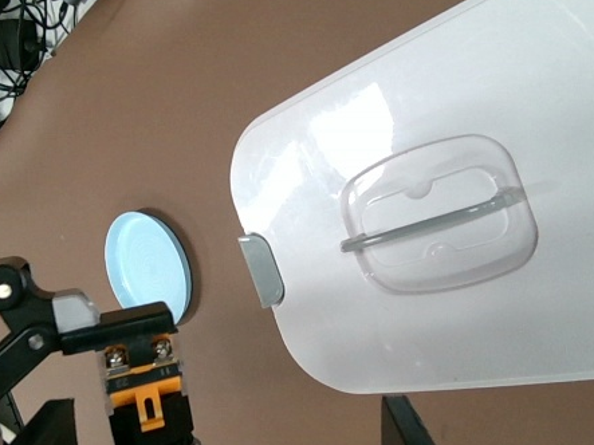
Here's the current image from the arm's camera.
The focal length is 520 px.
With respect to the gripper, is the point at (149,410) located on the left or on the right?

For the point at (149,410), it's left.

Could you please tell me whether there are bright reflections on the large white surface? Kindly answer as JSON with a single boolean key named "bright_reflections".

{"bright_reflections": true}

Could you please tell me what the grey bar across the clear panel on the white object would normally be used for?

It looks like a handle, which is normally used for lifting or carrying.

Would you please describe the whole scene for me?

A large white lid-like object with a clear panel and a grey handle lies on a brown surface, with a small round light blue dish to its left. Black and orange mechanical parts reach in from the lower left. Some dark cables are bunched in the top left corner.

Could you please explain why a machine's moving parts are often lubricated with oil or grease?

Lubrication reduces friction and wear between the moving parts.

